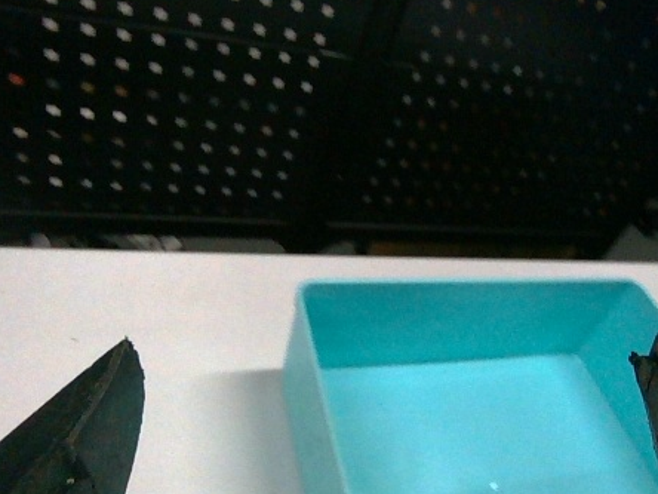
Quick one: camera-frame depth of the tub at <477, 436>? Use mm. about 487 mm
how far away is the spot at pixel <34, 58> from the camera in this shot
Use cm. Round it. about 63 cm
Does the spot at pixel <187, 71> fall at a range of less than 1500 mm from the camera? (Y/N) Y
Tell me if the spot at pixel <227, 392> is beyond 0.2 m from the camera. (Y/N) Y
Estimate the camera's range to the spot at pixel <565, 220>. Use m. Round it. about 1.02 m
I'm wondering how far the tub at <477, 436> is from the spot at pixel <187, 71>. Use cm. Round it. about 49 cm
